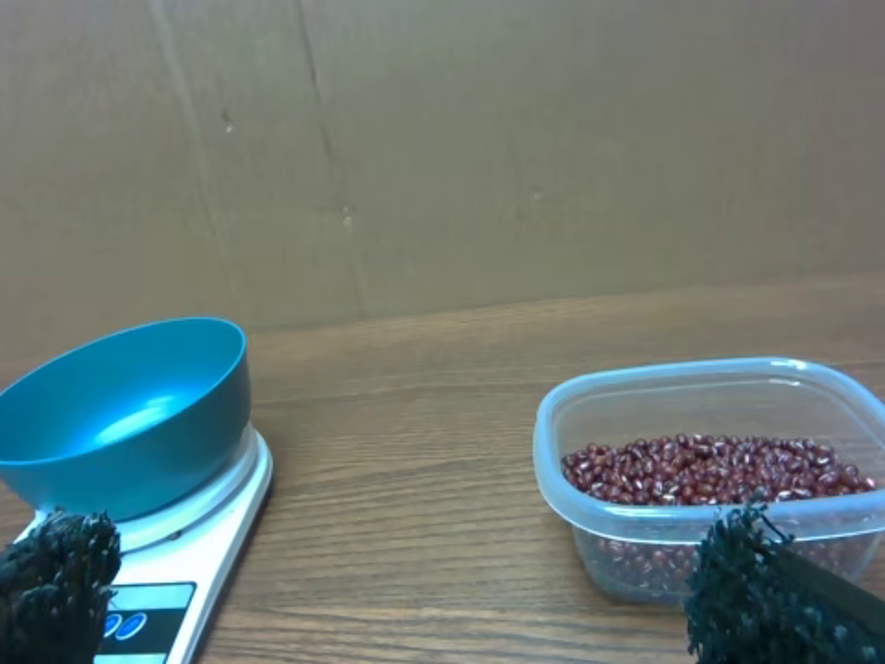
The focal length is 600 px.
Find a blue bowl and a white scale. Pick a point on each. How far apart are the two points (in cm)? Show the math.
Blue bowl: pixel (124, 458), depth ≈ 31.3 cm
White scale: pixel (185, 541), depth ≈ 34.7 cm
Offset in the image plane ≈ 5.9 cm
Depth offset = 34.7 − 31.3 = 3.4 cm
Distance = √(offset in the image plane² + depth offset²) = √(5.9² + 3.4²) = 6.8 cm
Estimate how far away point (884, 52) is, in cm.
48.6
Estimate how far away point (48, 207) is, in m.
0.66
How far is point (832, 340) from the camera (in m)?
0.46
